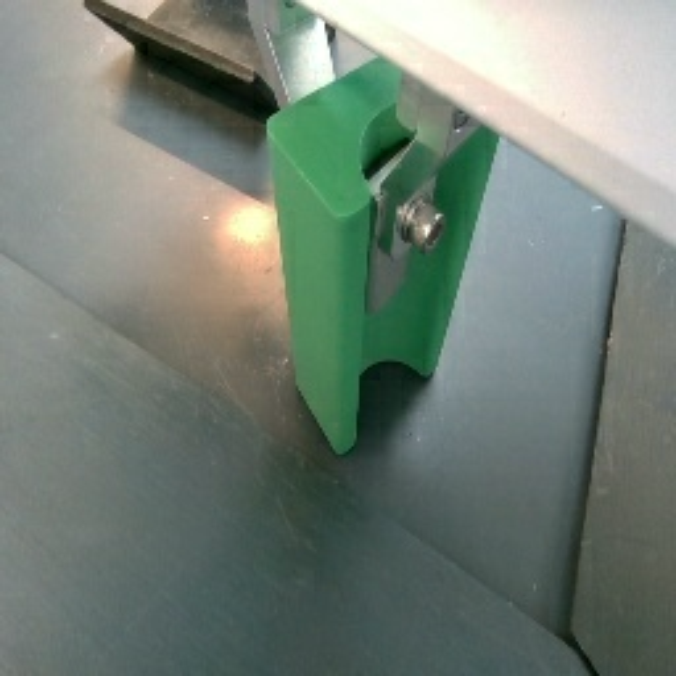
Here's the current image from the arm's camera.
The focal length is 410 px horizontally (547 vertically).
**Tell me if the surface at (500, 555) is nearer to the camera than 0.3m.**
Yes.

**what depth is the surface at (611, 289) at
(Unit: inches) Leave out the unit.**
8.5

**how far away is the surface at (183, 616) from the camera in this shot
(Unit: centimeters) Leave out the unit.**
9.8

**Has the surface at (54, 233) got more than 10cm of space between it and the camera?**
Yes.

